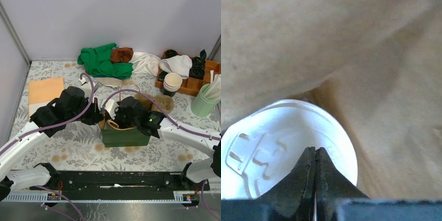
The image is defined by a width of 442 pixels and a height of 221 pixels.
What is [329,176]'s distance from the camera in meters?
0.10

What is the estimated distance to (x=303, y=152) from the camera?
5.15 inches

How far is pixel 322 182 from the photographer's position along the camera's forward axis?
0.305ft

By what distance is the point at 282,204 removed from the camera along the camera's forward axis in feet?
0.24

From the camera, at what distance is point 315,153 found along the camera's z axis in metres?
0.13

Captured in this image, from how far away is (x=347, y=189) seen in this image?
0.282 ft

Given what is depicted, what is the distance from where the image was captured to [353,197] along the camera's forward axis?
0.08 meters

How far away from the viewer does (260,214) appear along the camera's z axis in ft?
0.10

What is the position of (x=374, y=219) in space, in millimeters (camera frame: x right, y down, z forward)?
(5, 13, 32)

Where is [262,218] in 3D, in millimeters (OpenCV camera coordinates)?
(-9, 13, 32)

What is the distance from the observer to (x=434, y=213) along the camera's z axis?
33 mm
